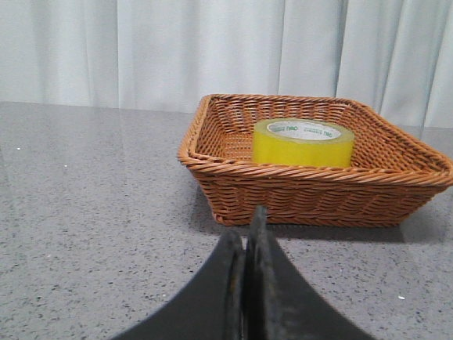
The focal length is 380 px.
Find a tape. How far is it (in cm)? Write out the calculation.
Position in the image: (284, 141)
Edges: (253, 139), (353, 145)
Span in the image = √((353 − 253)² + (145 − 139)²) = 100 px
Real span ≈ 10.4 cm
Distance from the camera = focal length × real span / span in the image = 380 × 10.4 / 100 = 39.5 cm
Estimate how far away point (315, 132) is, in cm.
46.0
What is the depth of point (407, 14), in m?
0.715
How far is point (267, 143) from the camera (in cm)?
39.4
